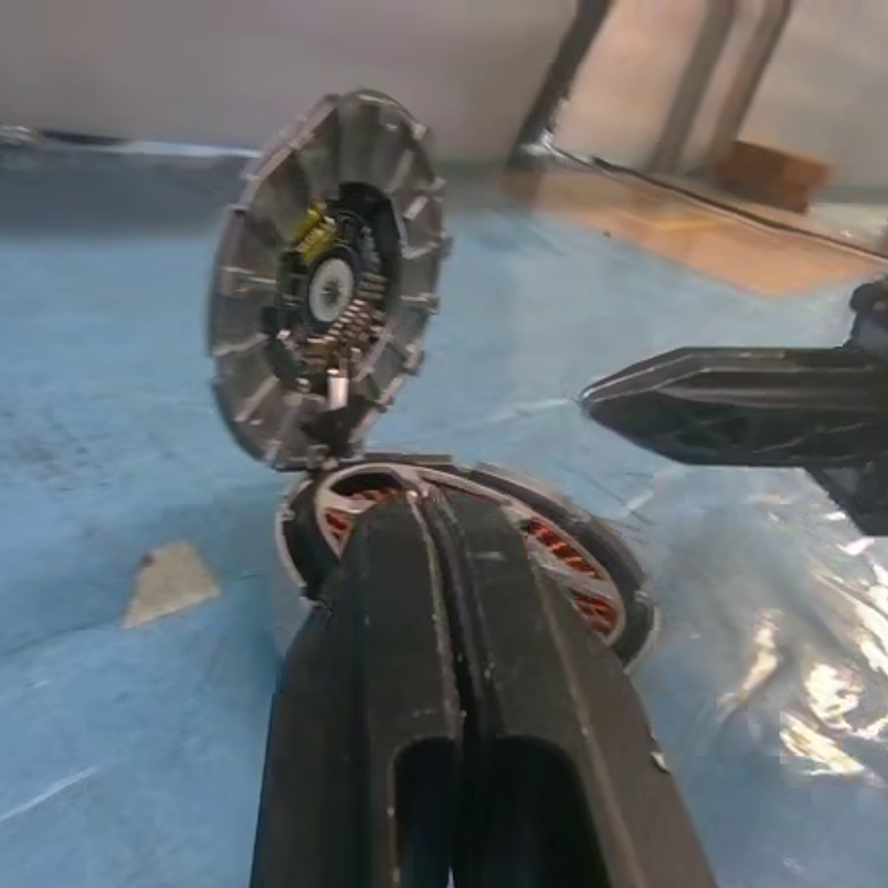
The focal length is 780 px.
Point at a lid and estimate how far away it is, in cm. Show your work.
Location: (323, 304)
Edges: (299, 467), (354, 93)
Apparent size = sqrt((354 - 299)**2 + (467 - 93)**2) = 378 px
Physical size ~ 8.6 cm
Depth = focal length * physical size / apparent size = 780 * 8.6 / 378 = 17.7 cm
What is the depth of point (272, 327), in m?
0.176
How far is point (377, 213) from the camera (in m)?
0.192
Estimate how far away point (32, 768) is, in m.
0.153
